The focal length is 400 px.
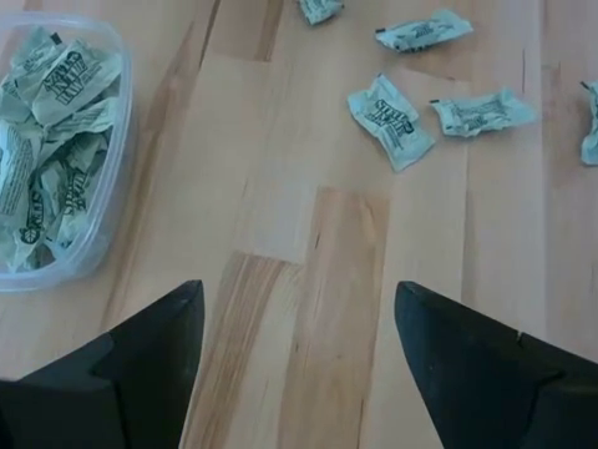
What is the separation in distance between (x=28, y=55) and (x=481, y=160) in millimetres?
264

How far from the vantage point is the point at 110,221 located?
220 mm

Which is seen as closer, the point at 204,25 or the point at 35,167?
the point at 35,167

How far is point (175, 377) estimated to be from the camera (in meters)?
0.08

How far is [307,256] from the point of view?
22.4cm

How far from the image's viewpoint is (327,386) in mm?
204

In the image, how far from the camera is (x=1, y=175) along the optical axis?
0.562ft

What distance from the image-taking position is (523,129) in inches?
10.32

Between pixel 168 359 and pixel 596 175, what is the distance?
278mm

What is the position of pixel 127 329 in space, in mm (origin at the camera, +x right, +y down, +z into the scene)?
(-32, 20, 73)

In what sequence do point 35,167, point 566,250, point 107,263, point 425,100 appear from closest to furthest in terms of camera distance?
point 35,167, point 107,263, point 566,250, point 425,100

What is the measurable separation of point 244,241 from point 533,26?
24.8cm

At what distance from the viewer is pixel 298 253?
224mm

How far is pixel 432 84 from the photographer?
0.876 feet

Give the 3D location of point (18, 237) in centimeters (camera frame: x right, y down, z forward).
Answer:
(-13.2, 0.6, 17.7)

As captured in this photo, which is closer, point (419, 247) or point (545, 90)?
point (419, 247)

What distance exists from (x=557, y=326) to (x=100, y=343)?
236 millimetres
